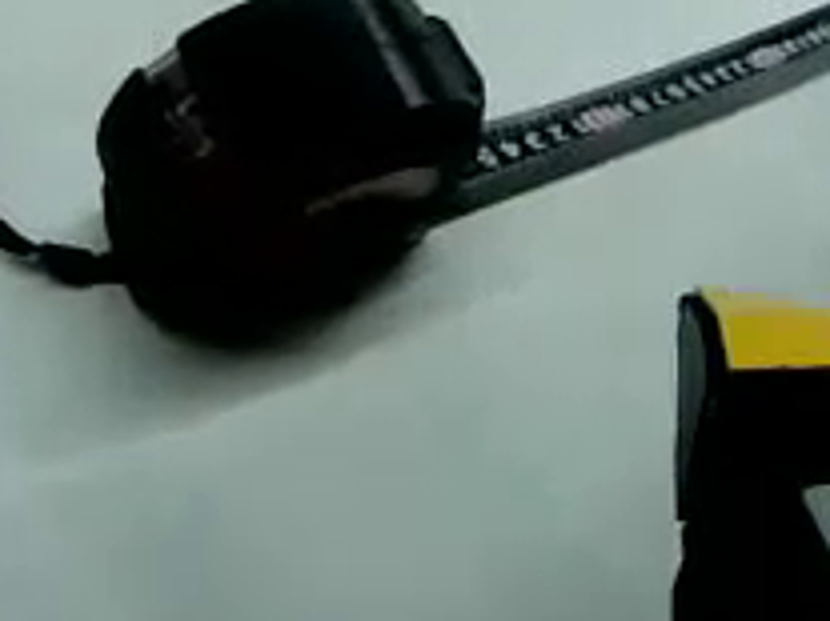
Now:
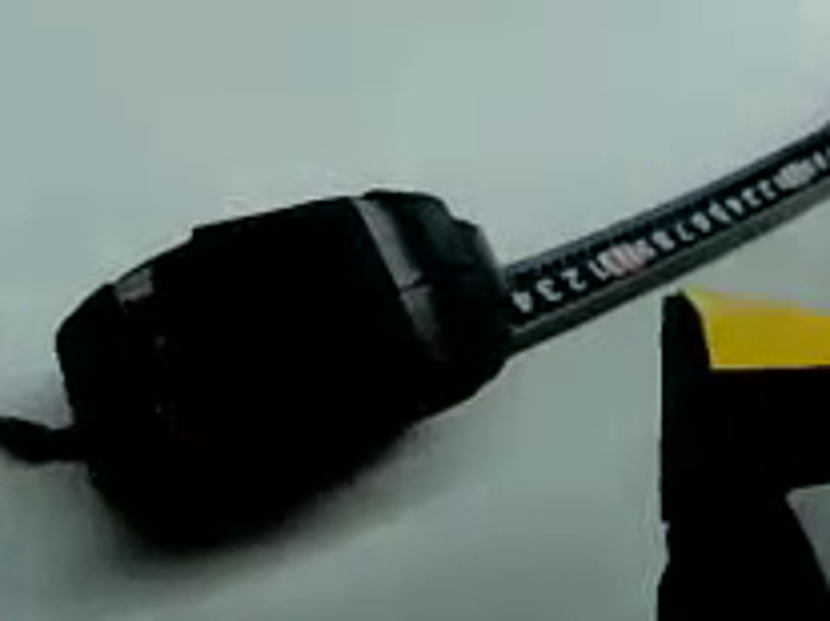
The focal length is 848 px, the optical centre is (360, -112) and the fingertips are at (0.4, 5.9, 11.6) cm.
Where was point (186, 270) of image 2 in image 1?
[207, 51]
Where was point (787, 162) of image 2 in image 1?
[758, 46]
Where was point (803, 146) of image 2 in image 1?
[774, 33]
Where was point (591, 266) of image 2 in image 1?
[574, 123]
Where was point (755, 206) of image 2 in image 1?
[728, 80]
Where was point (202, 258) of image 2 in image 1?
[223, 39]
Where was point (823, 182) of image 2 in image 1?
[795, 65]
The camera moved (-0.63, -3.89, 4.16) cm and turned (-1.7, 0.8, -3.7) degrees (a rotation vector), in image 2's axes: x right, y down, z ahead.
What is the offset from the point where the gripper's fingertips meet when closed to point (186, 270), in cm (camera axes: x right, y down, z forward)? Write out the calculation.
Same point in image 1: (207, 51)
Lens distortion: too large to triangulate
Depth by eye ≈ 12.3 cm
Right of the camera ≈ -2.8 cm
Down from the camera ≈ 6.1 cm
From the fingertips = (right, down, depth) - fingertips = (-2.8, 6.1, 12.3) - (0.4, 5.9, 11.6) = (-3.2, 0.2, 0.7) cm
Would closing now pinch that exact spot? maybe
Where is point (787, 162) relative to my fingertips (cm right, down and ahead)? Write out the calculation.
Same point in image 1: (758, 46)
Lens distortion: too large to triangulate
Depth by eye ≈ 28.2 cm
Right of the camera ≈ 16.3 cm
Down from the camera ≈ 10.5 cm
From the fingertips = (right, down, depth) - fingertips = (16.3, 10.5, 28.2) - (0.4, 5.9, 11.6) = (15.9, 4.6, 16.6) cm
Would closing now pinch that exact spot? no
